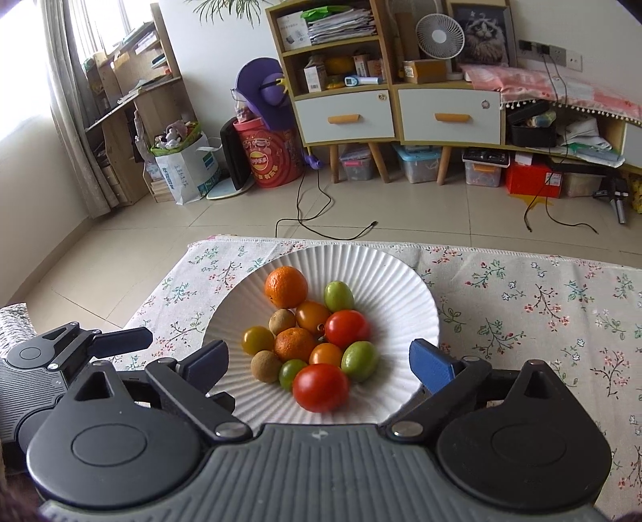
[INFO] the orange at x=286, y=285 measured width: 38 mm
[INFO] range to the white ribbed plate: 265 mm
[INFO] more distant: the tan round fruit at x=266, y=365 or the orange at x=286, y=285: the orange
